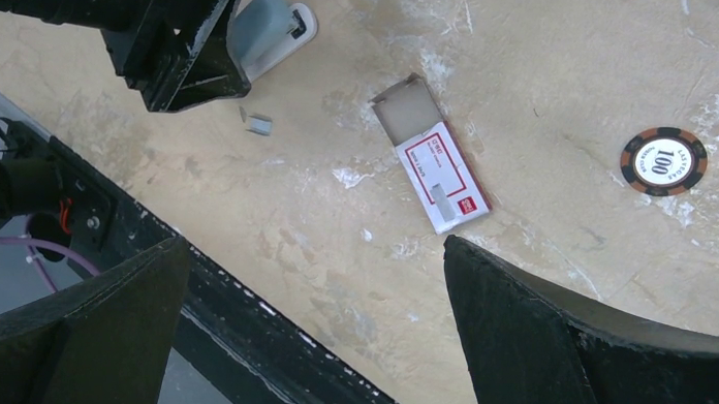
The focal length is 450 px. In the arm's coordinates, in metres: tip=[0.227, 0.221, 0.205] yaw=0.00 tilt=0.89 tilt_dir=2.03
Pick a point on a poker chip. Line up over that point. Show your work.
Poker chip: at (663, 163)
Spot straight below the gripper: (440, 219)
Gap right in the image ≈ 0.125 m
Gap up in the image ≈ 0.038 m
Image right, in the arm's axes = (cos(yaw), sin(yaw)) = (cos(0.00), sin(0.00)) = (1.000, 0.000)
Image up, in the arm's axes = (-sin(yaw), cos(yaw)) = (0.000, 1.000)
Move = gap right × image right + gap up × image up = 0.125 × (1.000, 0.000) + 0.038 × (0.000, 1.000) = (0.125, 0.038) m
New position = tip + move = (0.227, 0.221) + (0.125, 0.038) = (0.352, 0.259) m
Length of the move = √(0.125² + 0.038²) = 0.131 m
Lined up already (within 0.02 m)? 0.131 ≥ 0.02, so no
